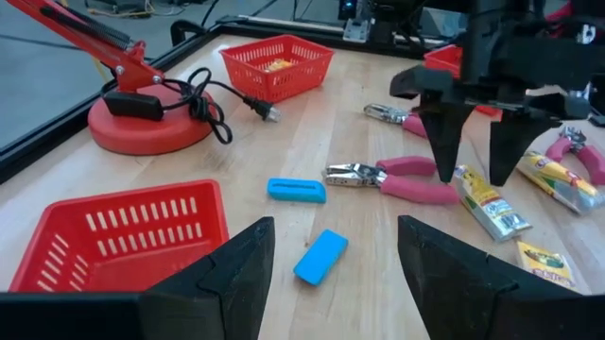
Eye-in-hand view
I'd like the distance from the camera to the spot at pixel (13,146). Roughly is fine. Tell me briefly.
Approximately 13 inches.
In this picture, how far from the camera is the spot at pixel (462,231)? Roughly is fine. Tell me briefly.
12 inches from the camera.
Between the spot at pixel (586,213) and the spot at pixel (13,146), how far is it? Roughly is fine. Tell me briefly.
Straight line: 24 inches.
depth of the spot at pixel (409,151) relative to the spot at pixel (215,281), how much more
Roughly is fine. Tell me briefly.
About 13 inches.
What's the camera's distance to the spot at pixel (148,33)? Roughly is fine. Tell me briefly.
Depth: 123 inches.
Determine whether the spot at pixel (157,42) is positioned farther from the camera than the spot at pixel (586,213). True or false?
True.
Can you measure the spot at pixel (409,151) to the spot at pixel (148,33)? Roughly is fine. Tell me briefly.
Roughly 139 inches in a straight line.
